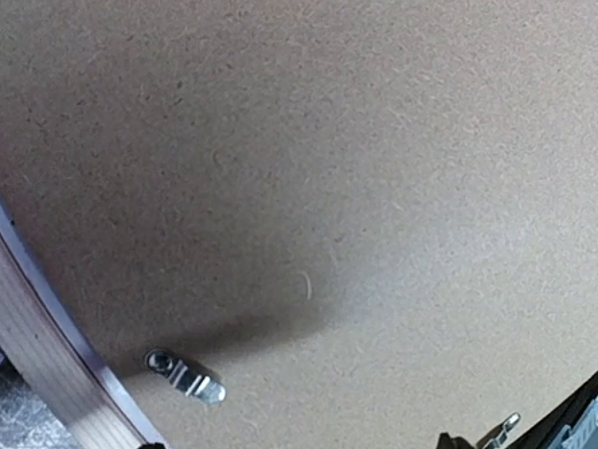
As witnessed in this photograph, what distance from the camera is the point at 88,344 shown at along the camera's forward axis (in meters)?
0.114

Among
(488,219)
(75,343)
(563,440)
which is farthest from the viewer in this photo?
(563,440)

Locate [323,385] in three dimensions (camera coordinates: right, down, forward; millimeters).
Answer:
(8, 52, 144)

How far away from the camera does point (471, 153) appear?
0.150m

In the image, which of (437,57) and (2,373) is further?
(437,57)

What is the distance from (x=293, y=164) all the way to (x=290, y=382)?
6.7 centimetres

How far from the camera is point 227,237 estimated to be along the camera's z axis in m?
0.122

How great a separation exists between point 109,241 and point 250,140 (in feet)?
0.148

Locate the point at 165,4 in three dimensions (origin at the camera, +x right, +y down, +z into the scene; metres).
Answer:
(-0.033, -0.055, 0.103)

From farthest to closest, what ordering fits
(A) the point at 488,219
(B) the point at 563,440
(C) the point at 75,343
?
1. (B) the point at 563,440
2. (A) the point at 488,219
3. (C) the point at 75,343

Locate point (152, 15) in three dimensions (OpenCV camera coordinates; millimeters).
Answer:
(-36, -52, 103)

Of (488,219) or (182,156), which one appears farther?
(488,219)

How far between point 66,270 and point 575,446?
43.1 centimetres

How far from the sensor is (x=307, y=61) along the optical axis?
120 mm

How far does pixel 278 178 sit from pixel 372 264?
4.1 cm

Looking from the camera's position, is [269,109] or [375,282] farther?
[375,282]

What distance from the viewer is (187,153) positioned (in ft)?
0.372

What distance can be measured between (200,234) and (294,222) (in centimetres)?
2.6

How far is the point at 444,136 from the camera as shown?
143 mm

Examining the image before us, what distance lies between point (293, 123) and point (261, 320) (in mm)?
56

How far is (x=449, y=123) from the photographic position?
0.143 m

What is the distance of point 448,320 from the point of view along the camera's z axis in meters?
0.160

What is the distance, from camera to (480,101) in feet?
0.486
